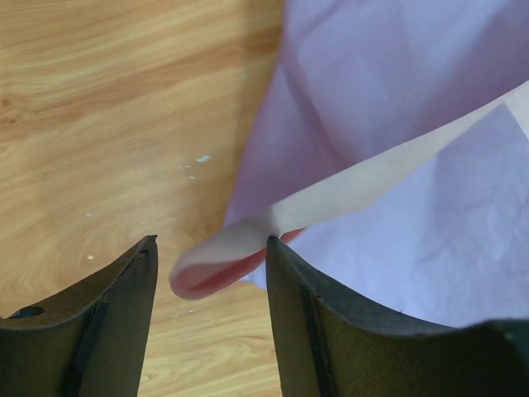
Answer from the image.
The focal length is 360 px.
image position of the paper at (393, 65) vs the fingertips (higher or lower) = Higher.
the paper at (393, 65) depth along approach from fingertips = 11.0 cm.
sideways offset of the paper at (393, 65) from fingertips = Right 10.5 cm.
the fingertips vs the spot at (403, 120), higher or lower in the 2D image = Lower.
